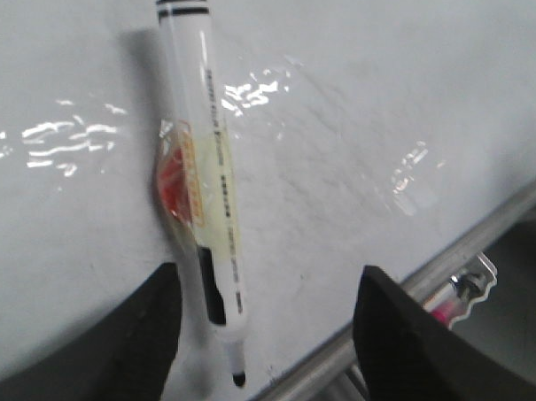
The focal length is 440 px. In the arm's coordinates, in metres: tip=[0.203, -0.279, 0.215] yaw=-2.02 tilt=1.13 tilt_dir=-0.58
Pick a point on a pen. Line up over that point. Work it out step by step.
Pen: at (205, 153)
Going straight down, the gripper lands at: (205, 395)
Gap right in the image ~ -0.023 m
Gap up in the image ~ 0.043 m
Image right, in the arm's axes = (cos(yaw), sin(yaw)) = (cos(-2.02), sin(-2.02)) = (-0.434, -0.901)
Image up, in the arm's axes = (-sin(yaw), cos(yaw)) = (0.901, -0.434)
Move = gap right * image right + gap up * image up = -0.023 * (-0.434, -0.901) + 0.043 * (0.901, -0.434) = (0.049, 0.002) m
Target = tip + move = (0.203, -0.279) + (0.049, 0.002) = (0.252, -0.277) m
Length of the move = sqrt(0.049**2 + 0.002**2) = 0.049 m
Lined up before the move (within 0.02 m)? 0.049 >= 0.02, so no
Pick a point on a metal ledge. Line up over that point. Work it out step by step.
Metal ledge: at (485, 233)
Going straight down, the gripper lands at: (205, 395)
Gap right in the image ~ 0.195 m
Gap up in the image ~ 0.132 m
Image right, in the arm's axes = (cos(yaw), sin(yaw)) = (cos(-2.02), sin(-2.02)) = (-0.434, -0.901)
Image up, in the arm's axes = (-sin(yaw), cos(yaw)) = (0.901, -0.434)
Move = gap right * image right + gap up * image up = 0.195 * (-0.434, -0.901) + 0.132 * (0.901, -0.434) = (0.034, -0.233) m
Target = tip + move = (0.203, -0.279) + (0.034, -0.233) = (0.237, -0.512) m
Length of the move = sqrt(0.034**2 + (-0.233)**2) = 0.235 m
Lined up before the move (within 0.02 m)? 0.235 >= 0.02, so no
